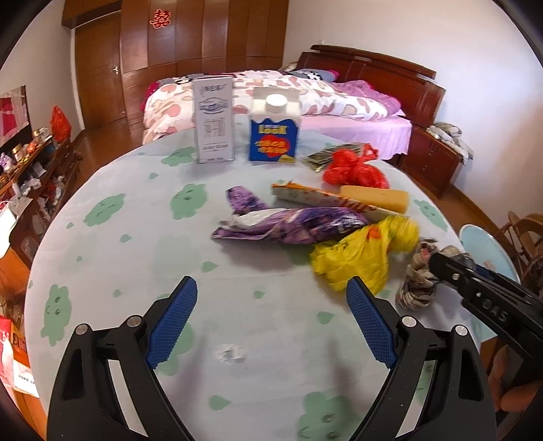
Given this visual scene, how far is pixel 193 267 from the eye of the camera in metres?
0.171

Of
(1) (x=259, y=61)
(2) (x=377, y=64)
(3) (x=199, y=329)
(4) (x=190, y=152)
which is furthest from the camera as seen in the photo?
(1) (x=259, y=61)

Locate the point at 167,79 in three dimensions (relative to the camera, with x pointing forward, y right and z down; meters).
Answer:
(1.420, -0.969, -1.333)

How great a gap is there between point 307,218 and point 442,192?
1.921 meters

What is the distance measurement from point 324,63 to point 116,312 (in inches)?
117.51

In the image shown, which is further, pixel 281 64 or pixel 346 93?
pixel 281 64

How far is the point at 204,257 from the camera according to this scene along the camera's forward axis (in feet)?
0.588

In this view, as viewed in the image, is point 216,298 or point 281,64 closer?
point 216,298

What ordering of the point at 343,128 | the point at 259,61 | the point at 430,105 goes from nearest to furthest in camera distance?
the point at 343,128, the point at 430,105, the point at 259,61

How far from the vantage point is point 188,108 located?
0.711 meters

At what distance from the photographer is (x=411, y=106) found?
1.397m

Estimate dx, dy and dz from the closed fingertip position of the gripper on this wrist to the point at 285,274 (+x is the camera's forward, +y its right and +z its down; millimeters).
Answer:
(44, 12, 9)

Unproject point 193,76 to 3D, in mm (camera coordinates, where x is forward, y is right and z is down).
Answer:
(1439, -694, -1309)

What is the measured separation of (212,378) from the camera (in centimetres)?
10.7

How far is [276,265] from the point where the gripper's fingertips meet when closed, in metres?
0.050

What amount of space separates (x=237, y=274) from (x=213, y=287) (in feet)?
0.074

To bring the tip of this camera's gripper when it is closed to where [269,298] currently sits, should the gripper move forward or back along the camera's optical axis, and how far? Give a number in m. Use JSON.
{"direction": "forward", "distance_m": 0.027}

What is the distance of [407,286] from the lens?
144 millimetres

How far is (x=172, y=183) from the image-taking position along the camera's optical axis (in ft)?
0.829

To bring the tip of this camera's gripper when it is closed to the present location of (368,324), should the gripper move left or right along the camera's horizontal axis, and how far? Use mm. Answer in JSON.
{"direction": "right", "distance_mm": 45}

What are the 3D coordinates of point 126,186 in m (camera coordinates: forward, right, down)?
(0.242, -0.206, -0.052)

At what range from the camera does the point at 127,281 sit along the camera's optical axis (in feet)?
0.490

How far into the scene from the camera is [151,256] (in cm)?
17.2

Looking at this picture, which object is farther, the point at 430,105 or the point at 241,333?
the point at 430,105

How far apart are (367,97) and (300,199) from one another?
65.85 inches

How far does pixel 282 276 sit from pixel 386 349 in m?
0.117

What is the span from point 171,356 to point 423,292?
7.95 inches
